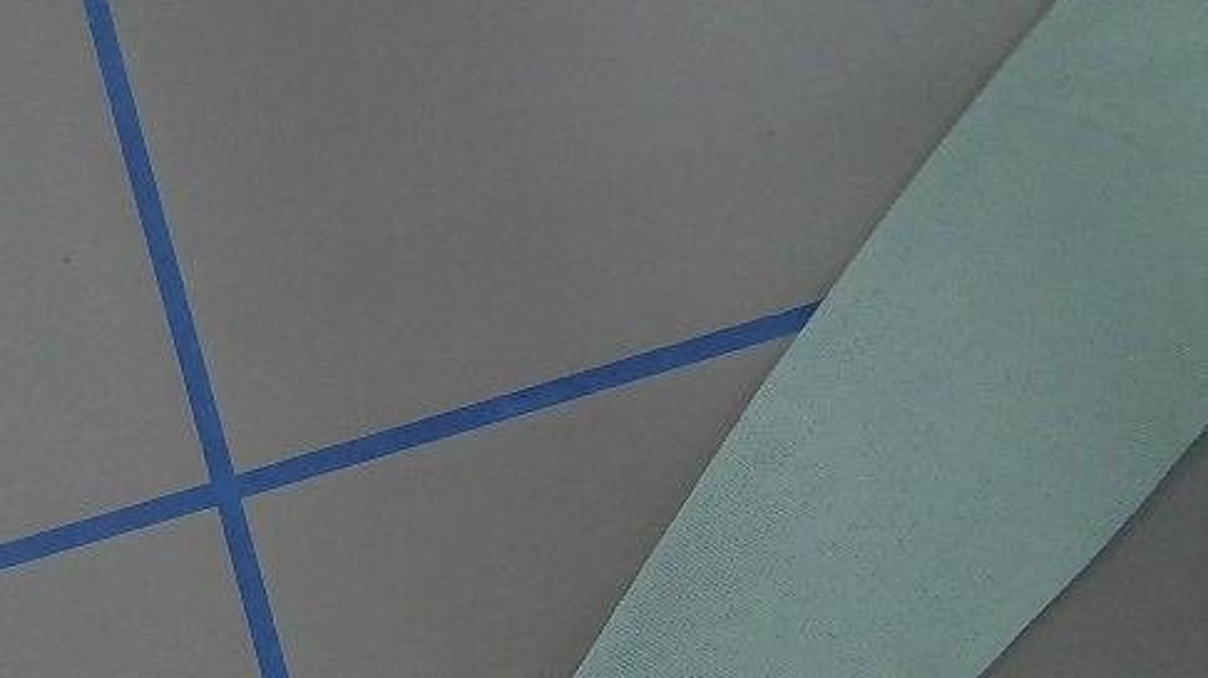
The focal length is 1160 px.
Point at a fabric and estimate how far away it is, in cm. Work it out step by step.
Location: (1055, 311)
Edge pixels: (844, 278), (1135, 511)
Span in the image = sqrt((1135 - 844)^2 + (511 - 278)^2) = 373 px
Physical span: about 14.4 cm
Depth = focal length * physical span / span in the image = 1160 * 14.4 / 373 = 44.8 cm
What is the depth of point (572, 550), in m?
0.457
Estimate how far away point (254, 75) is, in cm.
48.8
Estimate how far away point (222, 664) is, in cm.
45.5
